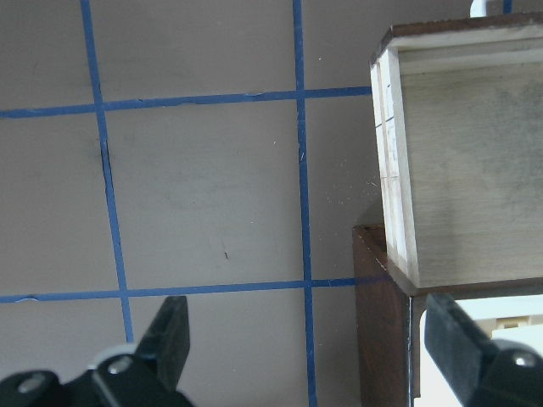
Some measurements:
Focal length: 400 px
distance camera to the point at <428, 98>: 36.3cm
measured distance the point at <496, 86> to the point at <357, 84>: 14.9cm
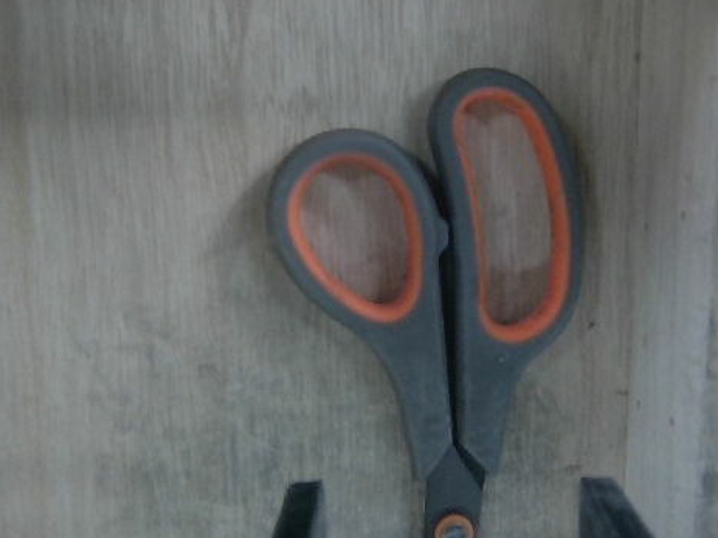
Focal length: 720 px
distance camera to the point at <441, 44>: 17.6cm
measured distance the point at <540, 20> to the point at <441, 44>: 2.6cm
